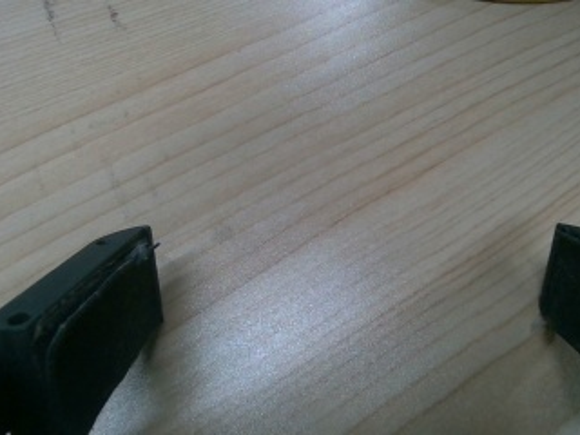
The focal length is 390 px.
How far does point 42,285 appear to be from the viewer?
6.7cm

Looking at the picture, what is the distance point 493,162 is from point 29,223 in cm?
17.3

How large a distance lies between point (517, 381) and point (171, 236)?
122 mm

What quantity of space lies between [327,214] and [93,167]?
0.089 metres

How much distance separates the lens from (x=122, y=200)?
0.474 ft

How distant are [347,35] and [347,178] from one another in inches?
2.90

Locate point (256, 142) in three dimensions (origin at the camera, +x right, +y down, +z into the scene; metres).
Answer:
(-0.013, -0.029, 0.154)

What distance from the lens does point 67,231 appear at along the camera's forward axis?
5.51 inches

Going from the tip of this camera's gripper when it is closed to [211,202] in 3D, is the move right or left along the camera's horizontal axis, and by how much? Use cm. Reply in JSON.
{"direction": "left", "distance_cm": 4.4}

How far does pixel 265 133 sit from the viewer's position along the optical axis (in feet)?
0.509

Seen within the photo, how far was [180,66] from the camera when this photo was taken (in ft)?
0.555

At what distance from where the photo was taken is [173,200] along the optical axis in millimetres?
144

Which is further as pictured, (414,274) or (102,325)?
(414,274)

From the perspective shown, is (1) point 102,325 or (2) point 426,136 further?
(2) point 426,136

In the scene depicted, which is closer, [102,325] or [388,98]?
[102,325]

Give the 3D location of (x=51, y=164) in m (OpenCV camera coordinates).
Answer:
(-0.090, -0.020, 0.151)

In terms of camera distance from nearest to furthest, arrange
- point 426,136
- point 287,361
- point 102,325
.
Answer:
point 102,325, point 287,361, point 426,136

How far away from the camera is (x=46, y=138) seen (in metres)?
0.155

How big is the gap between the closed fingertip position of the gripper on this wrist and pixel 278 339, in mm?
40

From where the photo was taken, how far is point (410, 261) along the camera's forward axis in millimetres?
134

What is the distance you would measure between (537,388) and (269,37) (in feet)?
0.554

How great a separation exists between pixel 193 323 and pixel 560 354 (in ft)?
0.388

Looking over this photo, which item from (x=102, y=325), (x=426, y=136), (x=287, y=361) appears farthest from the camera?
(x=426, y=136)

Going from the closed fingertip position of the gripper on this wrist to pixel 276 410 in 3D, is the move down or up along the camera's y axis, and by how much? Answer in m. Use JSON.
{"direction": "down", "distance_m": 0.051}

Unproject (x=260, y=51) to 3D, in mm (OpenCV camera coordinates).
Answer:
(-13, -73, 172)

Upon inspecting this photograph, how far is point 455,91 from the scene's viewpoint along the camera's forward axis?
162 millimetres

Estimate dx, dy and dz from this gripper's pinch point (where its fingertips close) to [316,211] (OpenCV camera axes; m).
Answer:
(-0.006, -0.009, 0.030)
